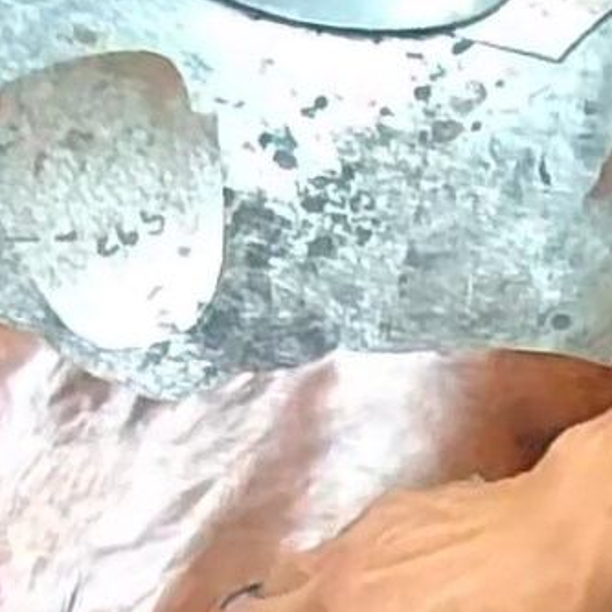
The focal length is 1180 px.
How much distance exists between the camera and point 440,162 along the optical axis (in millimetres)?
531

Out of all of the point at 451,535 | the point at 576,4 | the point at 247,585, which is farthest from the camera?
the point at 576,4

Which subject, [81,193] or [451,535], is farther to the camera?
[81,193]

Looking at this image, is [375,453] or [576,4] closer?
[375,453]

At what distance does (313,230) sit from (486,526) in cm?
20.2

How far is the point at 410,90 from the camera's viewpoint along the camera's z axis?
0.553m

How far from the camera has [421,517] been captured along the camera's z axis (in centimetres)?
36.8

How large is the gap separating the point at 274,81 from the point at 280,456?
0.625 feet

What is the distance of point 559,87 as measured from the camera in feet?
1.789

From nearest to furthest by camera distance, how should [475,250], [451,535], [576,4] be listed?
[451,535] → [475,250] → [576,4]

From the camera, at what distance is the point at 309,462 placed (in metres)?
0.463

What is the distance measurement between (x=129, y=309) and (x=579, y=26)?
0.255 m

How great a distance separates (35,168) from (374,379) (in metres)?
0.189

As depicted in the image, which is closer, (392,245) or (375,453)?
(375,453)

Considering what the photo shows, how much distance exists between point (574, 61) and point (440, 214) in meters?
0.109

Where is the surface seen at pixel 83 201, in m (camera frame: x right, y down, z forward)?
(-0.098, -0.047, 0.535)

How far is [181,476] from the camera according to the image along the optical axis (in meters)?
0.467

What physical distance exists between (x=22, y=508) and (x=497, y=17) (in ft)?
1.031

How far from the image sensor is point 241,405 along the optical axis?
0.476m

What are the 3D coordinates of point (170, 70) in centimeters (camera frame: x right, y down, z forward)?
(-6.5, -11.3, 57.0)

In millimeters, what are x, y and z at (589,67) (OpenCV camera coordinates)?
(135, -114, 549)

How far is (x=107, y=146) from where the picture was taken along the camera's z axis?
0.549 metres

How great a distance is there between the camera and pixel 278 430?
0.468m
